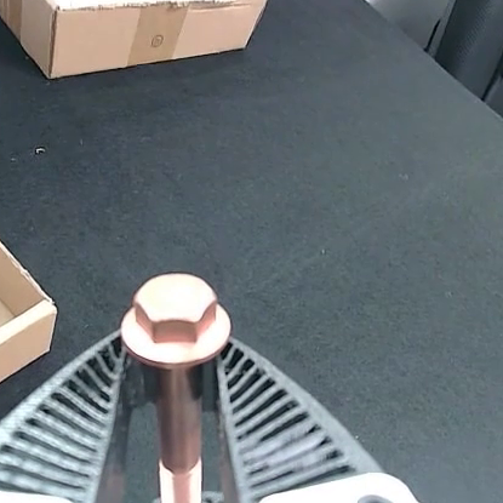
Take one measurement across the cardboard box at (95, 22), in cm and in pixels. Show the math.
Physical span ≈ 20.2 cm
Opposite edges: (6, 22), (257, 22)
Apparent span = 257 - 6 = 251 px
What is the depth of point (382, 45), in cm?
57.8
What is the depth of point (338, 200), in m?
0.384
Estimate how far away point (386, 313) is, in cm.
32.5
